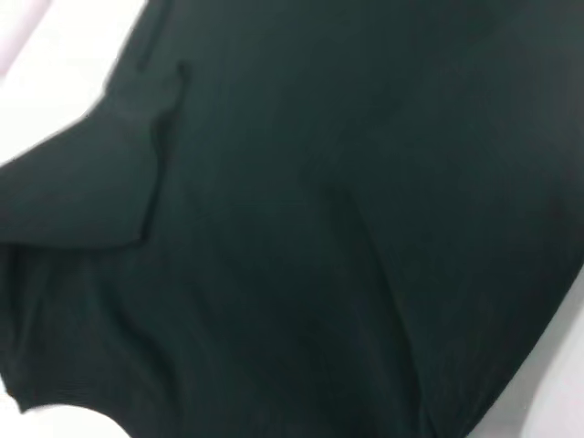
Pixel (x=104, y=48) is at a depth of 0.58 m.
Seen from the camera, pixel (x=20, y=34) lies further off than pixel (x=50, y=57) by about 0.13 m.
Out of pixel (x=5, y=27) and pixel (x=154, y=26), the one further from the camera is pixel (x=5, y=27).
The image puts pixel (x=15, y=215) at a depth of 0.51 m.
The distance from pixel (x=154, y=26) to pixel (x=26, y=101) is 0.21 m.
